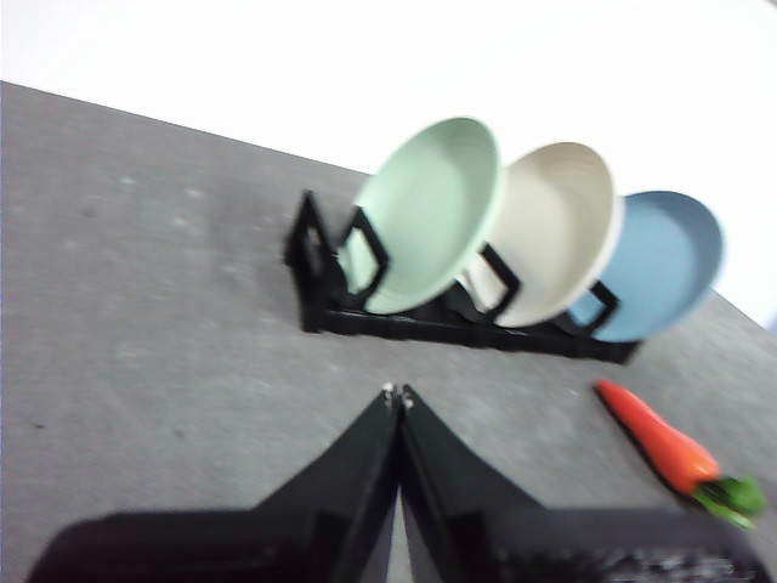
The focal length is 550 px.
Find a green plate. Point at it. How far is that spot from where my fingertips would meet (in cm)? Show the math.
Where the fingertips would meet: at (397, 403), depth ≈ 13.3 cm
Green plate: at (431, 213), depth ≈ 53.9 cm
Forward = object depth - fingertip depth = 53.9 - 13.3 = 40.6 cm
Right of the fingertips ≈ 3.3 cm
Down from the fingertips ≈ -10.4 cm
Distance = sqrt(forward^2 + right^2 + down^2) = sqrt(40.6^2 + 3.3^2 + (-10.4)^2) = 42.0 cm
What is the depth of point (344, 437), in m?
0.102
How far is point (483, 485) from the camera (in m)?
0.085
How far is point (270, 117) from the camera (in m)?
0.795
